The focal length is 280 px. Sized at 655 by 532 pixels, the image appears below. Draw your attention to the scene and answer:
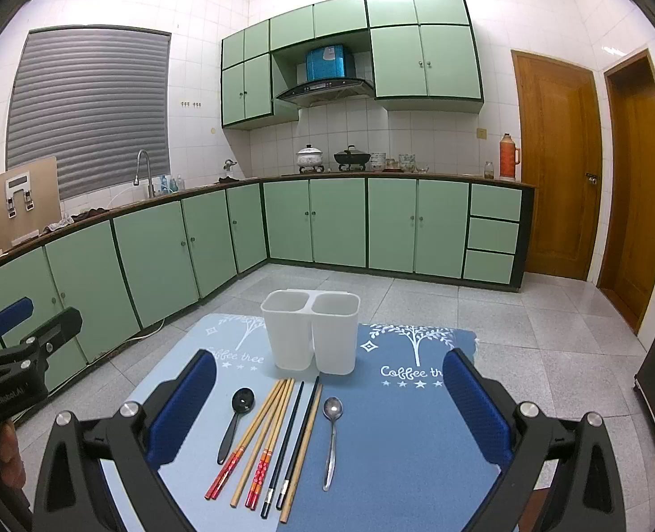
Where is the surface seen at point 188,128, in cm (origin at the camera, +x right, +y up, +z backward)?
(-125.4, 125.2, -203.1)

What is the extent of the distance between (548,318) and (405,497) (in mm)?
1733

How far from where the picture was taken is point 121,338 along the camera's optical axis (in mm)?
1230

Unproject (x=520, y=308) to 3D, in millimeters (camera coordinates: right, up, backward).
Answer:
(1278, -271, -1475)

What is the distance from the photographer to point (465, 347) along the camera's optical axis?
1.639 feet

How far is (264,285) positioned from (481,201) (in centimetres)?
168.6

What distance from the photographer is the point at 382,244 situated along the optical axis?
2017 mm

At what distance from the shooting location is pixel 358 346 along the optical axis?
20.06 inches

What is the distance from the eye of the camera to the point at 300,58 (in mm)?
2076

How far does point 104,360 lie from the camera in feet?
3.730

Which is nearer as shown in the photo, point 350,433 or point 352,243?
point 350,433

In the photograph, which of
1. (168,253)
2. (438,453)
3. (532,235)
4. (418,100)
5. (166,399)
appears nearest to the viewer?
(166,399)

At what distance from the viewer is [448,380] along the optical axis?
0.342ft

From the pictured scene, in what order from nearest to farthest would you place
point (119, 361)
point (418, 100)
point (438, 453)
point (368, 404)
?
point (438, 453) < point (368, 404) < point (119, 361) < point (418, 100)

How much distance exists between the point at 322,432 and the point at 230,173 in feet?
8.987

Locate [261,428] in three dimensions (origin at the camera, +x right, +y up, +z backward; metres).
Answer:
(-0.094, -0.230, -0.332)

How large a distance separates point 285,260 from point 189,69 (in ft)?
6.892

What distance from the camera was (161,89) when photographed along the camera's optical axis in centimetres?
163.5

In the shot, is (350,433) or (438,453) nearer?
(438,453)

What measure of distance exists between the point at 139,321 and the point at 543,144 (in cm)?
326.9

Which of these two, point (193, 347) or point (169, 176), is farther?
point (169, 176)

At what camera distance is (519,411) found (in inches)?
2.40

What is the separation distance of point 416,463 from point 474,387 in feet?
0.911
